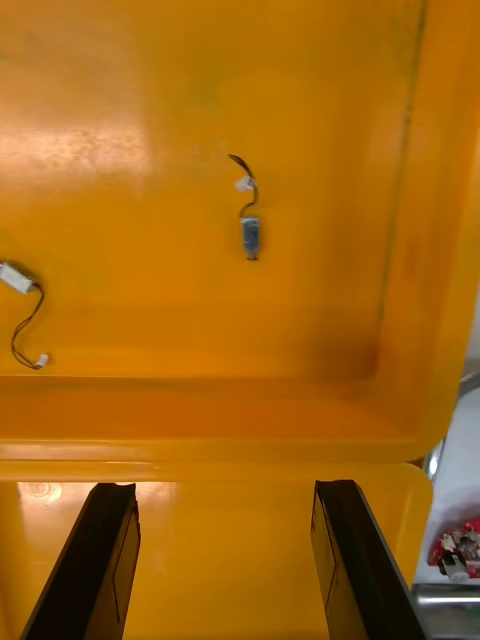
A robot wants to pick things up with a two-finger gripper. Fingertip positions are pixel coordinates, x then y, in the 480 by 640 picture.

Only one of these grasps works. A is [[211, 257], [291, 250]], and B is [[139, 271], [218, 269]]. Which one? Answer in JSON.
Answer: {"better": "A", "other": "misses"}

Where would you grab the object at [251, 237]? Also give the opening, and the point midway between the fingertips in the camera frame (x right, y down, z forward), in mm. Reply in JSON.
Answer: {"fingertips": [[224, 238], [274, 237]], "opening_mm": 32, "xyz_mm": [12, -46, 250]}

